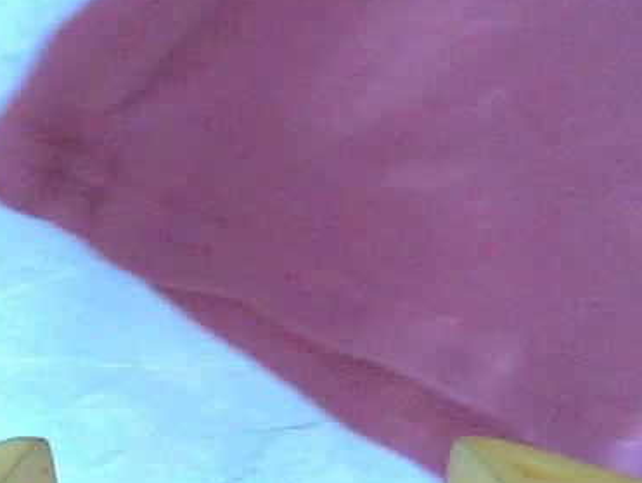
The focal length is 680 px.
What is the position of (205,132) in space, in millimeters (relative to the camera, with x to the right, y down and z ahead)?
(-22, -21, 128)

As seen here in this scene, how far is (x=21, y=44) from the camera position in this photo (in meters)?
0.120

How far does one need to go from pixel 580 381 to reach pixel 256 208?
8.1cm

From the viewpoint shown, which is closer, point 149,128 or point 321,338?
point 149,128

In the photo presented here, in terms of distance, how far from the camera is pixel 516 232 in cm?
14.1

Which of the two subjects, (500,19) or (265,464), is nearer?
(500,19)

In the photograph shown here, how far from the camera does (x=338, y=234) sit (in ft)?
0.455

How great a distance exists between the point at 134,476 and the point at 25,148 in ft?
0.275

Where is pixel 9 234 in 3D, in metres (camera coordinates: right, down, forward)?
(-0.065, -0.001, 0.135)

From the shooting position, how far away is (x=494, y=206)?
138 millimetres

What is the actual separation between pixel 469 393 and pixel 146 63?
0.099 m

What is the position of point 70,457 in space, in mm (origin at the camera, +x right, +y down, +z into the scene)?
(-60, 52, 159)

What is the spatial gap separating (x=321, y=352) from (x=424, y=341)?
2.2 cm

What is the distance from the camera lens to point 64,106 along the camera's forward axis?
4.91 inches

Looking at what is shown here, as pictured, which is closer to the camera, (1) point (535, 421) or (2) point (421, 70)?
(2) point (421, 70)

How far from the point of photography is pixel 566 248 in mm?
143

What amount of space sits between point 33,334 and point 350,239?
7.2cm

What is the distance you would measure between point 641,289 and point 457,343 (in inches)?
1.52

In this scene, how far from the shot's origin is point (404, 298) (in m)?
0.146

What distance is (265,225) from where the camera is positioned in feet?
0.450

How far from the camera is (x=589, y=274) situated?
0.477 ft
